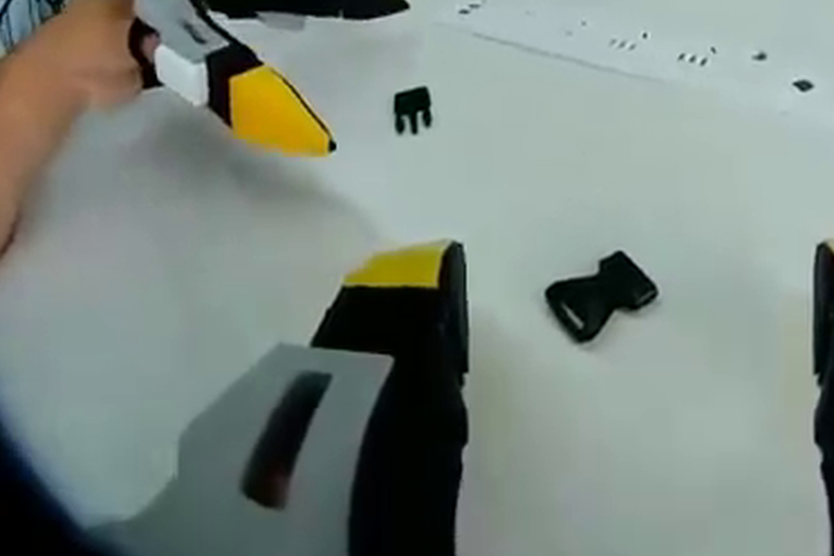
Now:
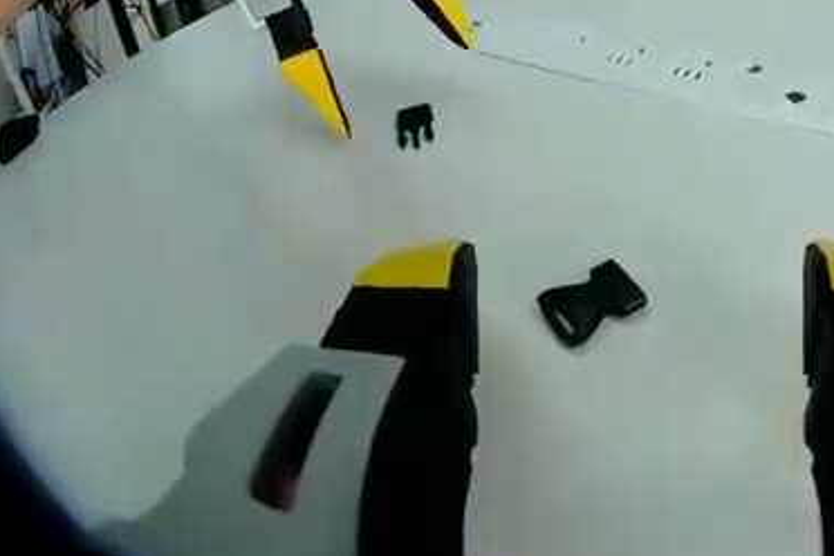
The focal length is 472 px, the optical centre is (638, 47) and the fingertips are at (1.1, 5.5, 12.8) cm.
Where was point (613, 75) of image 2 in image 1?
[616, 60]
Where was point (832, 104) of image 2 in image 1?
out of view
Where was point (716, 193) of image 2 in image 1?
[722, 183]
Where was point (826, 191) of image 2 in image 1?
[830, 180]
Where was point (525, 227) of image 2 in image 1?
[529, 218]
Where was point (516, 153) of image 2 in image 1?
[517, 139]
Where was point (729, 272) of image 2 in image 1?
[738, 265]
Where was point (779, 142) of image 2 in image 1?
[783, 131]
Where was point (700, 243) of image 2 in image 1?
[708, 234]
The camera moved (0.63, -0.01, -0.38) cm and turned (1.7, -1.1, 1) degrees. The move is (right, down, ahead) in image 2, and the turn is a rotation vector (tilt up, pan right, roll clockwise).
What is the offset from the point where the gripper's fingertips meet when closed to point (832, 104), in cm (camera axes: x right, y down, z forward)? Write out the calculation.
In image 1: out of view, so can't triangulate
Depth by eye ~ 21.5 cm
Right of the camera ~ 9.5 cm
Down from the camera ~ 2.8 cm
From the fingertips = (right, down, depth) - fingertips = (9.5, 2.8, 21.5) - (1.1, 5.5, 12.8) = (8.4, -2.7, 8.7) cm
Would the fingertips close on that exact spot? no
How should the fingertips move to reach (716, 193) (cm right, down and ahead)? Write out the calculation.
In image 1: (722, 183)
Lens distortion: small
Corrected for the turn = (722, 183) rotated by (-1.7, 1.1, -1) degrees = (735, 197)
Parallax in x = 735 - 716 = 19 px
Pixels from centre = 735 - 638 = 97 px
Depth = (focal length * move right - pixels from centre * move ahead) / parallax = (472 * 0.63 - 97 * (-0.38)) / 19 = (297.36 - (-36.86)) / 19 = 334.22 / 19 = 17.6 cm
Right of the camera ~ 3.0 cm
Down from the camera ~ 5.7 cm
From the fingertips = (right, down, depth) - fingertips = (3.0, 5.7, 17.6) - (1.1, 5.5, 12.8) = (1.9, 0.2, 4.8) cm
Would the fingertips close on that exact spot? no
